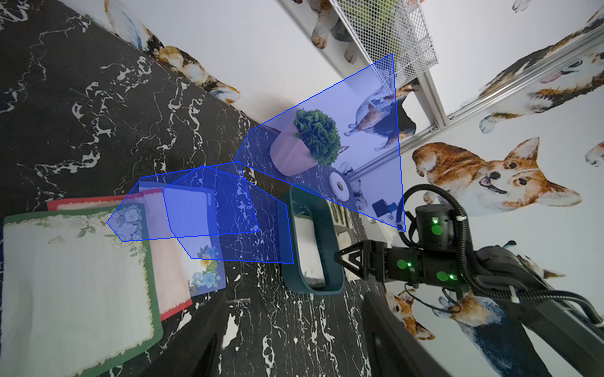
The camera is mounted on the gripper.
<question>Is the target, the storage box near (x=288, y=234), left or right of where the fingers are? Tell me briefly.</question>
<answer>Left for the storage box near (x=288, y=234).</answer>
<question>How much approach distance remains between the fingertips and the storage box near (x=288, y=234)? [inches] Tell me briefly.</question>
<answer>Something like 11.7 inches.</answer>
